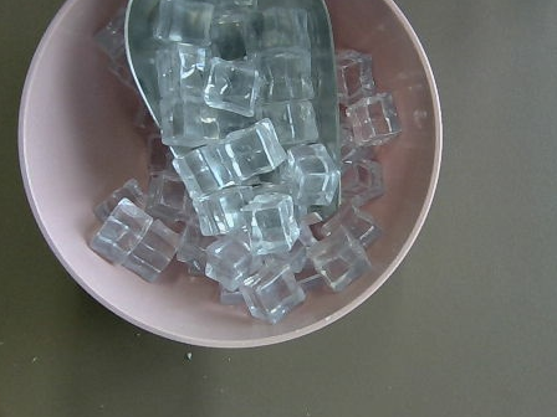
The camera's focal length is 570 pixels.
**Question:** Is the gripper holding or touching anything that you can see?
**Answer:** No gripper fingers are visible, so I can't tell whether it is holding or touching anything.

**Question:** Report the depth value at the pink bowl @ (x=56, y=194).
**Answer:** 0.291 meters

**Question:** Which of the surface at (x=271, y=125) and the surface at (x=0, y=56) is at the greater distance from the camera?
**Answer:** the surface at (x=0, y=56)

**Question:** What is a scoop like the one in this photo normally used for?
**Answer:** Scooping up loose items

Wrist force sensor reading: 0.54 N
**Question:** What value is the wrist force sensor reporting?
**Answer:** 0.54 N

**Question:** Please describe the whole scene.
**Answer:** A pale pink bowl sits on a plain grey-brown surface, cut off by the top of the photo. It contains many clear cubes that look like ice, and a scoop filled with more of them rests inside. A few tiny specks lie on the surface near the bowl.

